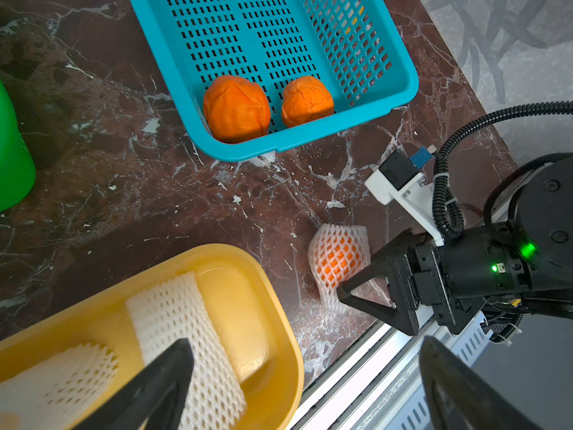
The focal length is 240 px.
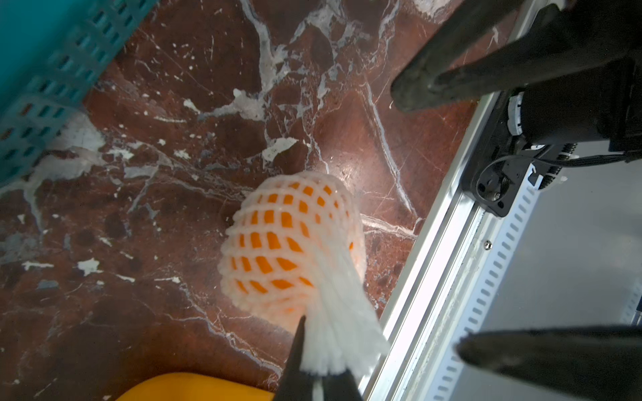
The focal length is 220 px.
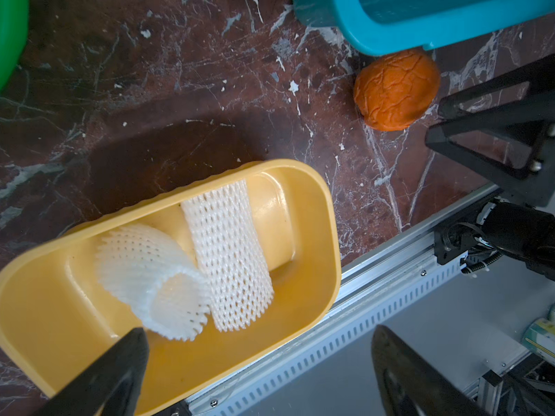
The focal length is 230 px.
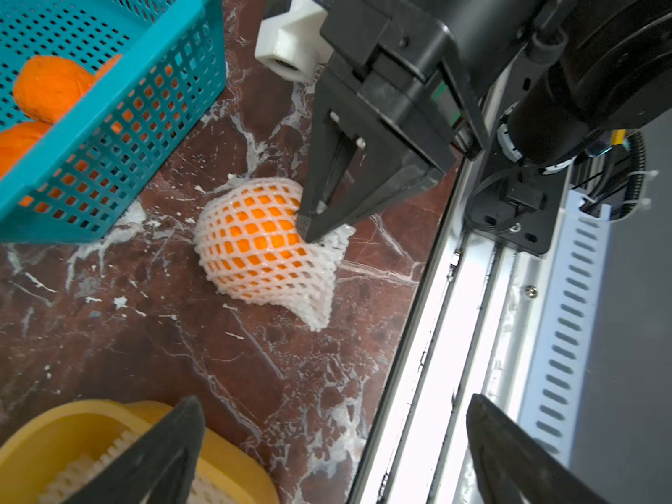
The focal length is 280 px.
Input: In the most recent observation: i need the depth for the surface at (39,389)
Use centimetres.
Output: 21.0 centimeters.
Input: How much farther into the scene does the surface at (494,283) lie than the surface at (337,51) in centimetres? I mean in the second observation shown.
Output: 9.0 centimeters.
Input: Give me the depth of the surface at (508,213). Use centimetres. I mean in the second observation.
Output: 24.0 centimeters.
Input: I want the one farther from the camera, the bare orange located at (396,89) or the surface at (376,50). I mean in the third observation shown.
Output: The bare orange located at (396,89).
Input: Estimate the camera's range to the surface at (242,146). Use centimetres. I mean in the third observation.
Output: 21.9 centimeters.
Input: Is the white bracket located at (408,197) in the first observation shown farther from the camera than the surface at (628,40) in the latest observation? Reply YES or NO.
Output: YES.
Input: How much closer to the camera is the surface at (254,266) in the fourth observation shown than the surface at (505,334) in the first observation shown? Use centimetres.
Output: 18.6 centimeters.
